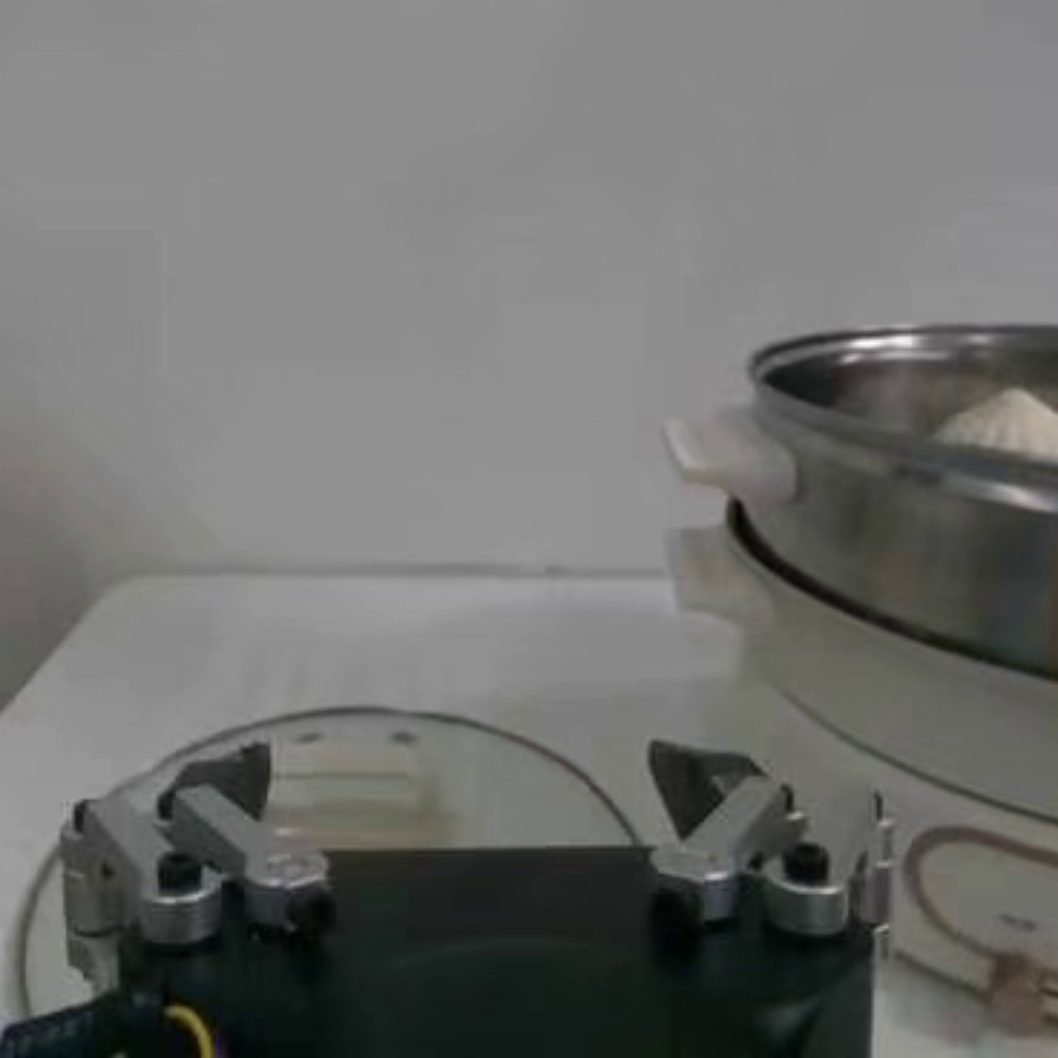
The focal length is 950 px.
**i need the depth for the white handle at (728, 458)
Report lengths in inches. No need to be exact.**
15 inches.

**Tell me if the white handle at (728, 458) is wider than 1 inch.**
Yes.

